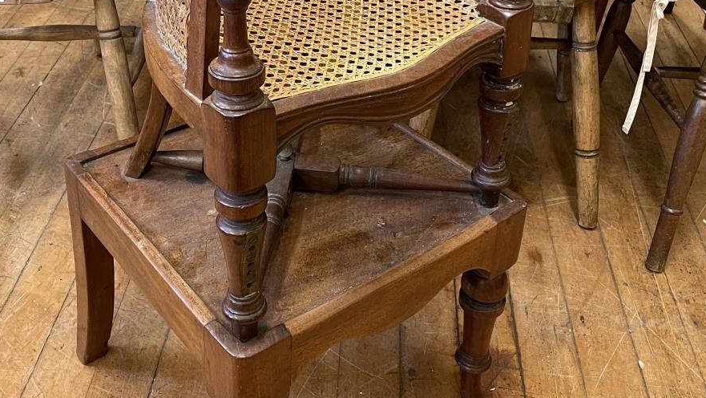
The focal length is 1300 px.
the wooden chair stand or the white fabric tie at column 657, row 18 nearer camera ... the wooden chair stand
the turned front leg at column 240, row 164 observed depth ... 4 feet
